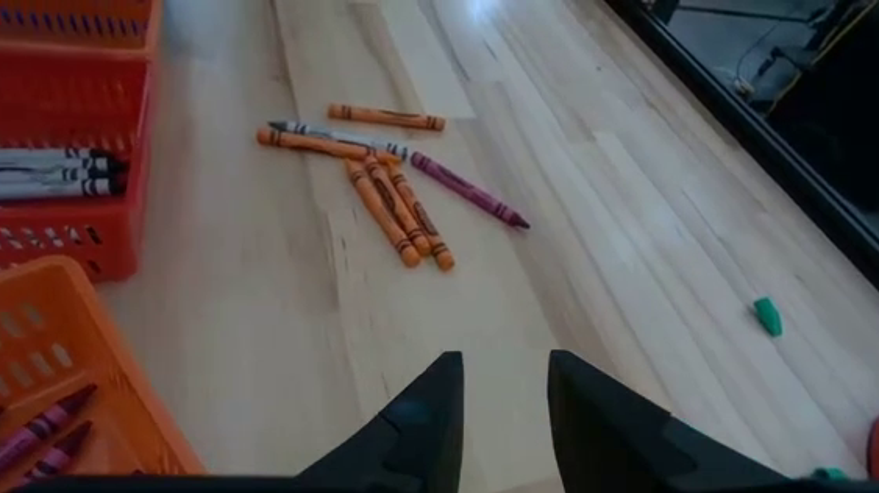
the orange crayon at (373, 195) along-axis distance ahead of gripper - 211 mm
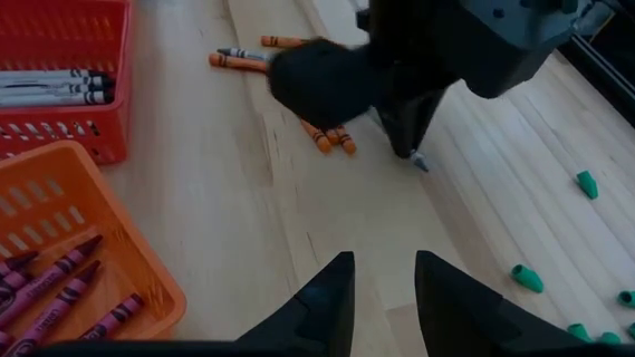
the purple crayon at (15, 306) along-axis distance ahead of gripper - 51 mm
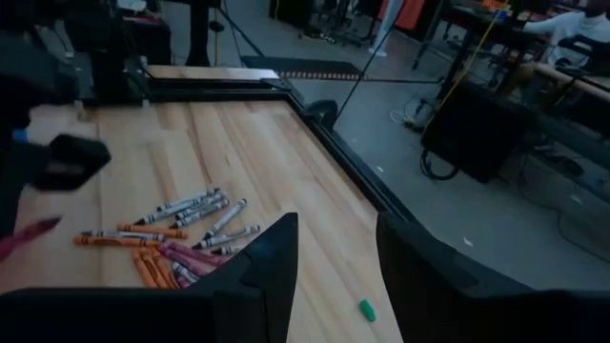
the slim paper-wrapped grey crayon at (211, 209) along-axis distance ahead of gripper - 290 mm
